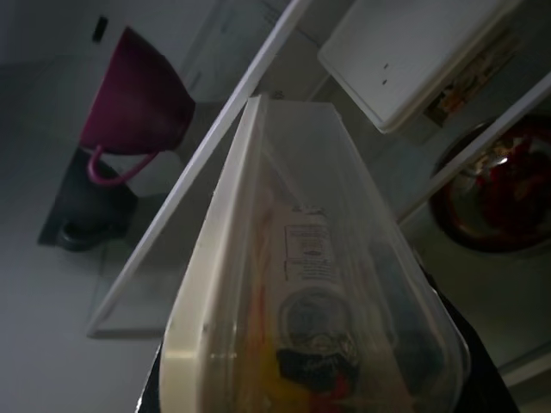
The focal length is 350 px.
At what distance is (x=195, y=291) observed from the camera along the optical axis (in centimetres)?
6.9

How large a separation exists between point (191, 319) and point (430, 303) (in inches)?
1.82

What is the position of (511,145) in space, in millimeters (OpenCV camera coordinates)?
(278, -65, 405)

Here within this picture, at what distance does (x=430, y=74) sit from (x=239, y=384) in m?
0.265

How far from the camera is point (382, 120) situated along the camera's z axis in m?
0.282

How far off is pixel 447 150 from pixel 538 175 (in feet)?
0.328

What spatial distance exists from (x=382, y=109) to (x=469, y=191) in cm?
22.2

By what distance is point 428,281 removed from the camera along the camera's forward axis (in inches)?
2.89

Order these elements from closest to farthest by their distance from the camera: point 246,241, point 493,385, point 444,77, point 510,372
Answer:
point 493,385
point 246,241
point 444,77
point 510,372

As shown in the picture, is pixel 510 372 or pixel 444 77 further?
pixel 510 372

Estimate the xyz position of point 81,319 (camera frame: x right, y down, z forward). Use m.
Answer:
(-0.193, 0.118, 0.345)

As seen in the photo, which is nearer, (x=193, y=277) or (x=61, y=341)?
(x=193, y=277)

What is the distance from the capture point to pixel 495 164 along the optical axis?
414 mm

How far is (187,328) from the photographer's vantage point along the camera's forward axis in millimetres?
61

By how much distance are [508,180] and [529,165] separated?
0.084 ft

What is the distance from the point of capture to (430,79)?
10.25 inches

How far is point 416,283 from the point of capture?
73 millimetres

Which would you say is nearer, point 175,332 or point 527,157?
point 175,332

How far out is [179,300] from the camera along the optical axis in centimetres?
6.8

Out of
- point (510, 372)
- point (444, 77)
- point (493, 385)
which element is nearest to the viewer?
point (493, 385)

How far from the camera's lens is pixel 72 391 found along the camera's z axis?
30.2 centimetres

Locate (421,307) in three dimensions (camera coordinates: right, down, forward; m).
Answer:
(0.029, 0.021, 0.068)

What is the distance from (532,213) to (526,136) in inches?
3.50
